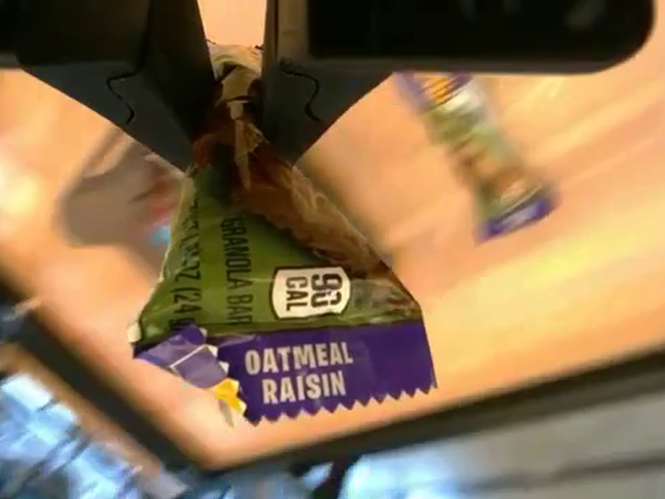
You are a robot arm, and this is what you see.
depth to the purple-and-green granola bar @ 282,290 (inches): 2.5
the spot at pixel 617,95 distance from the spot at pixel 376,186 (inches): 5.2
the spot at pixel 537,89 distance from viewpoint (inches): 9.2
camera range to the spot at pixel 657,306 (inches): 11.0
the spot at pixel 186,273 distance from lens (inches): 2.5
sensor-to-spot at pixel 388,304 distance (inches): 2.7
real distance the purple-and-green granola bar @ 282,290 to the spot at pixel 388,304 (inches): 0.7
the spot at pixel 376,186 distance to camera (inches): 11.3
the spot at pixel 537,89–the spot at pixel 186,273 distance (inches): 8.9
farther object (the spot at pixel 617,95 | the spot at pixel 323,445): spot at pixel 323,445
